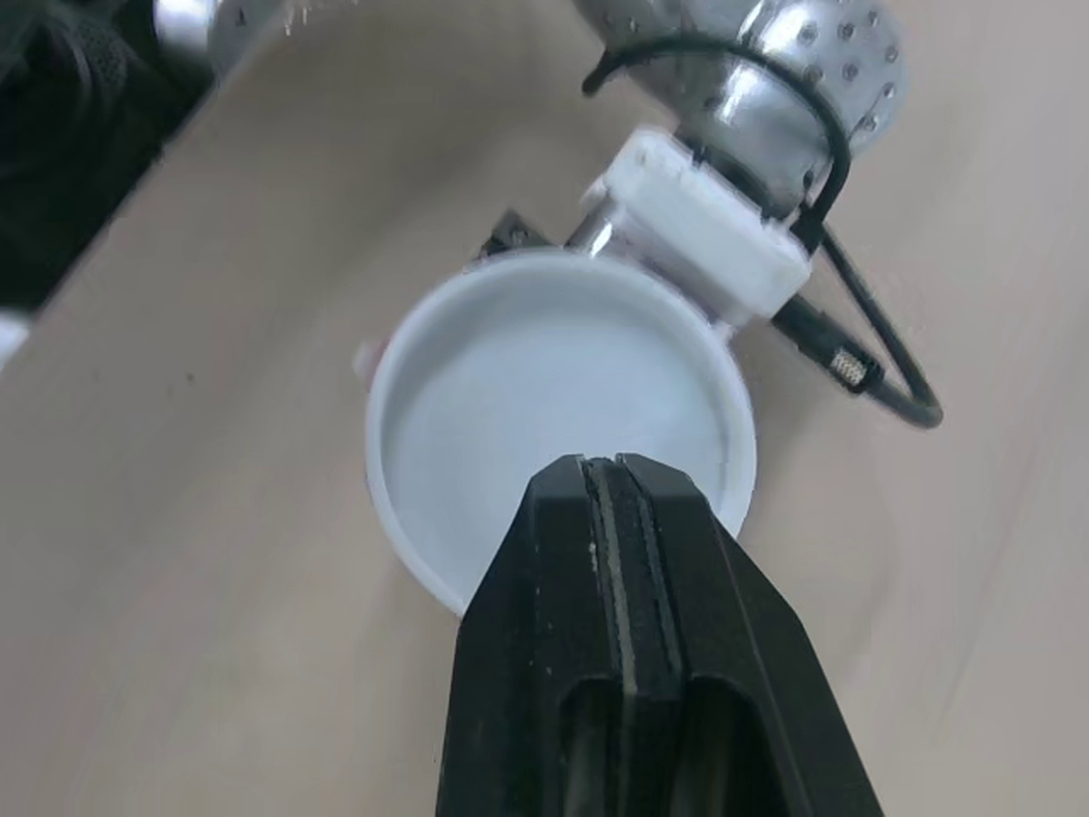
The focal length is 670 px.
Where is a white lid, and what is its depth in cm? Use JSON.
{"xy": [541, 356], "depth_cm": 11.6}
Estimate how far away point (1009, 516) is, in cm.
30.6
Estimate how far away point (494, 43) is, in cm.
28.4
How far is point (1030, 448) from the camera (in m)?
0.313
